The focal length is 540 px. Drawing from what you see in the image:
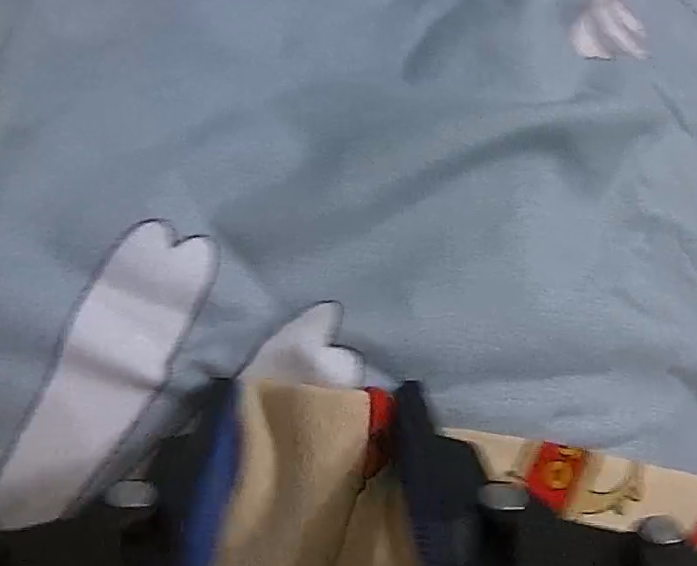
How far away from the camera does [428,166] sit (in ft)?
0.45

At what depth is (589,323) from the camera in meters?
0.14

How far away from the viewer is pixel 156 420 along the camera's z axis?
10.7 centimetres

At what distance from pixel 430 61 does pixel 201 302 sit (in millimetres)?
93

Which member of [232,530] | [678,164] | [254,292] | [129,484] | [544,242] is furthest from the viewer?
[678,164]

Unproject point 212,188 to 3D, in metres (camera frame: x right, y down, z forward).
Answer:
(-0.032, -0.022, 0.124)

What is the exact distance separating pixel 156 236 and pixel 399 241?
0.06 m

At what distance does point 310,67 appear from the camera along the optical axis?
0.448ft

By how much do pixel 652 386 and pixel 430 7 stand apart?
0.452 ft

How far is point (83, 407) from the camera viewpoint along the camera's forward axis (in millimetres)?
102

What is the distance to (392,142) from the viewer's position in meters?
0.14

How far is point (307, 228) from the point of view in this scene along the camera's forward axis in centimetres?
12.8

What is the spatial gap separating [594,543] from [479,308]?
0.07 meters

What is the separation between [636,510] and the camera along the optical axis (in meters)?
0.14

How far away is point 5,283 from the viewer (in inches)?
3.97

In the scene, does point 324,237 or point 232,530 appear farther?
point 324,237

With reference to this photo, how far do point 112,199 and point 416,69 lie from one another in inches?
3.55

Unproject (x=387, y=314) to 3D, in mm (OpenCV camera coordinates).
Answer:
(9, 8, 128)

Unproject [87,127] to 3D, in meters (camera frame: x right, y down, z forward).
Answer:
(-0.061, -0.036, 0.111)

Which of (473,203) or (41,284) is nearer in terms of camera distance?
(41,284)

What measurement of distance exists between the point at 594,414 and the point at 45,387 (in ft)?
0.46

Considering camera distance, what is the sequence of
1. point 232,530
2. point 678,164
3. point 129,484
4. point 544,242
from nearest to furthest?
point 129,484
point 232,530
point 544,242
point 678,164

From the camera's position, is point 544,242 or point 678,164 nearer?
point 544,242
